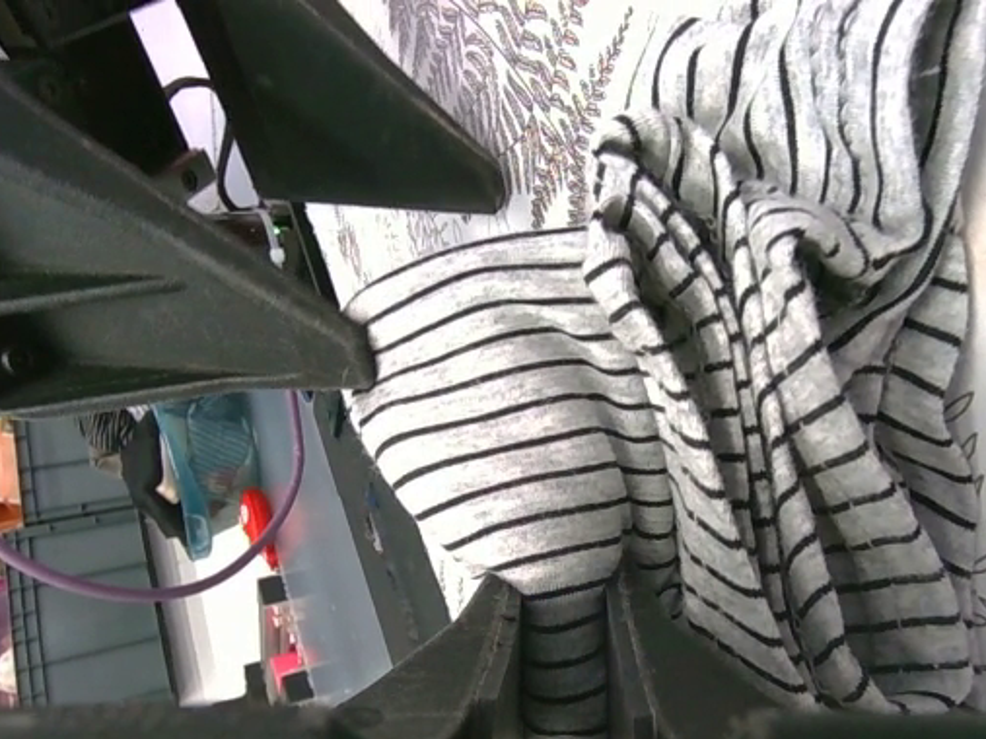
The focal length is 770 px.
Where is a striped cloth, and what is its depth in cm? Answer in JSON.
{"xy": [691, 387], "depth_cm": 10.9}
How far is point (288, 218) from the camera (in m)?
0.41
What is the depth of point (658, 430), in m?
0.12
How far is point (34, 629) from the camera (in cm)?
209.1
